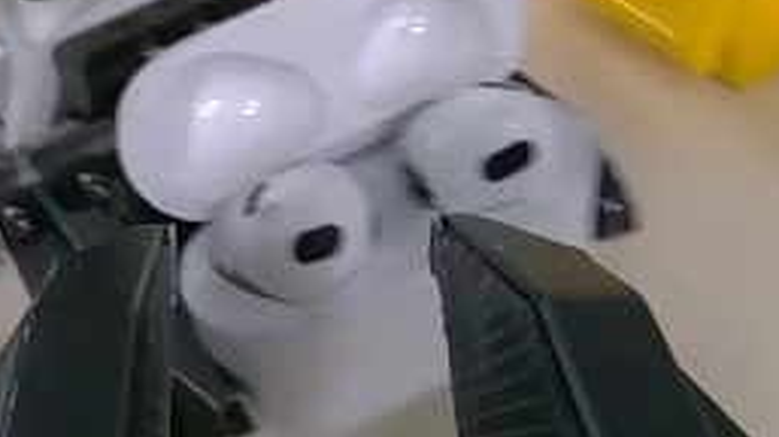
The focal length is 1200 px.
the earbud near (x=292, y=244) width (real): 20 mm
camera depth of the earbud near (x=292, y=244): 151 mm
